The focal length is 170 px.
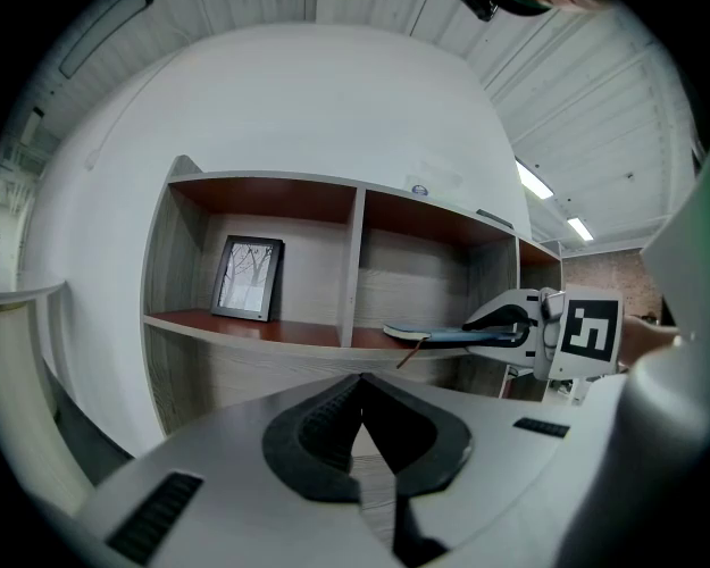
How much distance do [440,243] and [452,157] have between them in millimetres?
289

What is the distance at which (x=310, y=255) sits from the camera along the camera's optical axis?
0.323 meters

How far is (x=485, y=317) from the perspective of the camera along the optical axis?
0.656ft

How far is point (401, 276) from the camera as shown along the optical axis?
13.78 inches

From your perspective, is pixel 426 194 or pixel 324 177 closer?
pixel 324 177

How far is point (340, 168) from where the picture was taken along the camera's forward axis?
33.8 cm

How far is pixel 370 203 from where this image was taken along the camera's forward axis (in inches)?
9.62

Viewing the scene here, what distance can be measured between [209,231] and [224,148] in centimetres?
22.8

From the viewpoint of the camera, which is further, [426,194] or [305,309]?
[305,309]

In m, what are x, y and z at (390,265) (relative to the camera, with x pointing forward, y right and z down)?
(0.347, 0.072, -0.039)

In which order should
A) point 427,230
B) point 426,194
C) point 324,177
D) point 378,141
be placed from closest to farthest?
point 324,177 → point 426,194 → point 427,230 → point 378,141

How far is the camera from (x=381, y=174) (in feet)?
1.157

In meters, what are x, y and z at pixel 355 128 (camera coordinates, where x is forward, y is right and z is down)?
(0.352, -0.001, -0.394)

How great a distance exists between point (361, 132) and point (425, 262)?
364mm

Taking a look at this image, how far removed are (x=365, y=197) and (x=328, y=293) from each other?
7.19 inches

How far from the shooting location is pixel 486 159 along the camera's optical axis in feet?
1.388

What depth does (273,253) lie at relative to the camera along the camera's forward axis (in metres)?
0.295

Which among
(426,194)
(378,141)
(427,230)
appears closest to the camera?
(426,194)

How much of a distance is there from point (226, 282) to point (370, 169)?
0.377 meters

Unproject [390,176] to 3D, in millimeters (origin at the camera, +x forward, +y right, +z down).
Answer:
(356, 80, -247)

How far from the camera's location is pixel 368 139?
0.355 m

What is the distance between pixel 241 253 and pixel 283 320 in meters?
0.149

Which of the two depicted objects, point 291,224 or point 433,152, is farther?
point 433,152
